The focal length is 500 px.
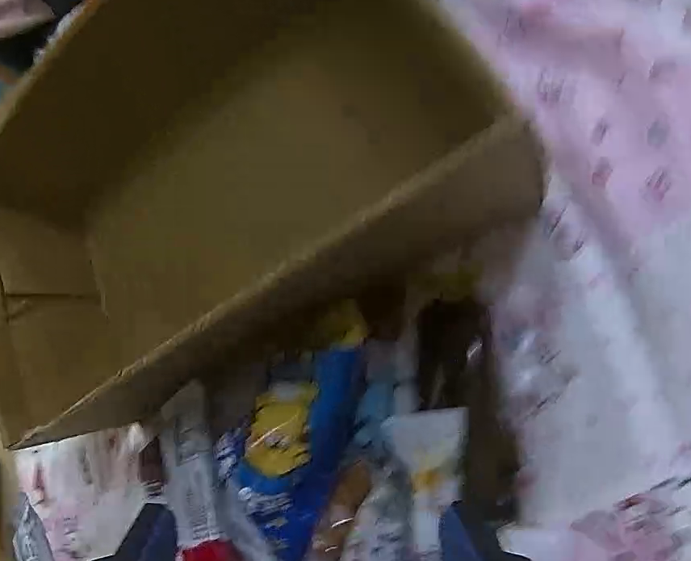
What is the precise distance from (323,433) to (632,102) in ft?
0.631

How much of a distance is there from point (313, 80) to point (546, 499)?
0.763 feet

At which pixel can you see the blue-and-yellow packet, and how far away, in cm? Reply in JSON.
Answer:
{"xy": [289, 445], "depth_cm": 18.7}

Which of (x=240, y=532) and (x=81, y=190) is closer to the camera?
(x=240, y=532)

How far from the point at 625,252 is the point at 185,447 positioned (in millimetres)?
218

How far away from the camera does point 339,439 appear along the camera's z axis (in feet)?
0.631

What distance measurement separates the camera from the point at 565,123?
200 millimetres

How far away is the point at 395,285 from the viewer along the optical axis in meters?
0.229

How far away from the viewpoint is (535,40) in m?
0.217

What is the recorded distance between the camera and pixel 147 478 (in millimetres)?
247

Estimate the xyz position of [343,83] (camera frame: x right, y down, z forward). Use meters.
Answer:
(0.000, -0.106, 0.252)

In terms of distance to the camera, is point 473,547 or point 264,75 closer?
point 473,547

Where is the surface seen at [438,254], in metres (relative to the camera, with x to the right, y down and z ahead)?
(0.040, -0.012, 0.215)

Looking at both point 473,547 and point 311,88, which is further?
point 311,88

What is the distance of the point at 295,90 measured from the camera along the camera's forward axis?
265mm

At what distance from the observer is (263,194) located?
26.6 centimetres

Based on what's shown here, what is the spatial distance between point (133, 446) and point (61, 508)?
0.341ft

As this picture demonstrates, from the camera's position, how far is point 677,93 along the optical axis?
6.59 inches
